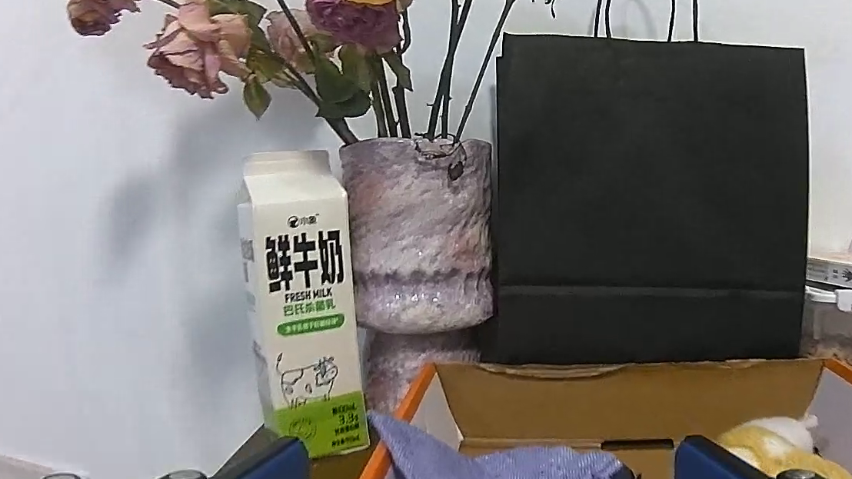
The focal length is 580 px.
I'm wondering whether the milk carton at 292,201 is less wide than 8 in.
Yes.
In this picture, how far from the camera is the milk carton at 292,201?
38.0 cm.
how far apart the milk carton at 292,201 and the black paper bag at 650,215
26.4 cm.
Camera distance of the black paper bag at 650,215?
42.4 cm.
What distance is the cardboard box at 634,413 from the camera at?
42.7 cm.
